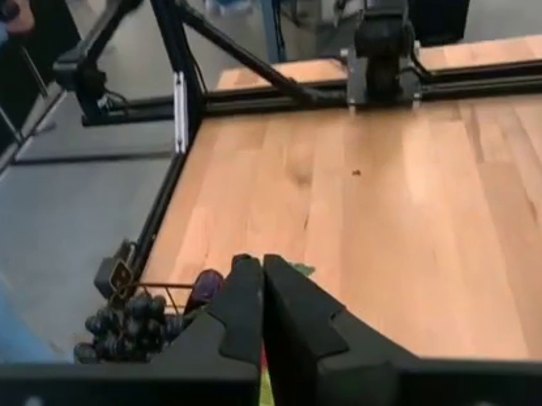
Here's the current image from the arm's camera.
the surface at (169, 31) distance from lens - 74.5 centimeters.
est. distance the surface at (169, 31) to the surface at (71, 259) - 140.8 centimeters.
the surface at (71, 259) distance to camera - 181.0 centimeters.
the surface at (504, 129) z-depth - 71.7 centimeters.
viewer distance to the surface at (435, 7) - 214.4 centimeters.
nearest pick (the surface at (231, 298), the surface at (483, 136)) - The surface at (231, 298).
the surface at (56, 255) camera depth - 183.9 centimeters.
